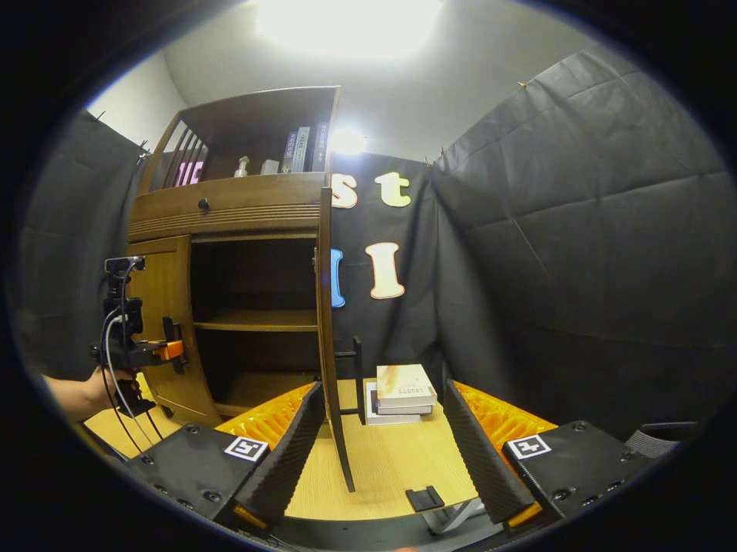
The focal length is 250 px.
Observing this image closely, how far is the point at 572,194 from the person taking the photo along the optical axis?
0.409 meters

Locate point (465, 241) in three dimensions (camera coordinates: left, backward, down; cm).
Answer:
(-41.9, -99.8, -17.0)

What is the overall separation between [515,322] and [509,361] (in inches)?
6.85

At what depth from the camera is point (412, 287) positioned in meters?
1.257

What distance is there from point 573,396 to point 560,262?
41.0 cm

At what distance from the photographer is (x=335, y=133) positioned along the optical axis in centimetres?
54.0

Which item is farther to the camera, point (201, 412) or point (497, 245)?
point (497, 245)

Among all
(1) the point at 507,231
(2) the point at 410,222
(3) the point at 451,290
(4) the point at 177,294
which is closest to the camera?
(4) the point at 177,294

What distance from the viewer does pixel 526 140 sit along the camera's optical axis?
528 millimetres

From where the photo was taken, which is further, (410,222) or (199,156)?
(410,222)

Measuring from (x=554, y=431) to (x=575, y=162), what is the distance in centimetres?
64.8

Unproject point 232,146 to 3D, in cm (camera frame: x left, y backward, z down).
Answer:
(57.9, -78.4, -61.9)

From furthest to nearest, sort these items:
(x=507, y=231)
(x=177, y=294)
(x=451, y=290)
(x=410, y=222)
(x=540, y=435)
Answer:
(x=410, y=222) > (x=451, y=290) > (x=507, y=231) > (x=177, y=294) > (x=540, y=435)

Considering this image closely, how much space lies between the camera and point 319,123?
640mm

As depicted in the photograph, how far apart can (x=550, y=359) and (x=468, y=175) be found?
0.872 metres

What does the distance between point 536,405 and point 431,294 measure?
810mm

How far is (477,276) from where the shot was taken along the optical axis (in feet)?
3.007

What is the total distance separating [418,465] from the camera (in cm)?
39.4

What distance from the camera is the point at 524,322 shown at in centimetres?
63.6

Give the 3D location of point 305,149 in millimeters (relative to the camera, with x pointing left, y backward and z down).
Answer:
(194, -636, -434)

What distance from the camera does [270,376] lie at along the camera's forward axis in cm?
77.7

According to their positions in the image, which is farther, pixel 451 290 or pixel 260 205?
pixel 451 290

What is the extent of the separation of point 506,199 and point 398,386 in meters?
0.764
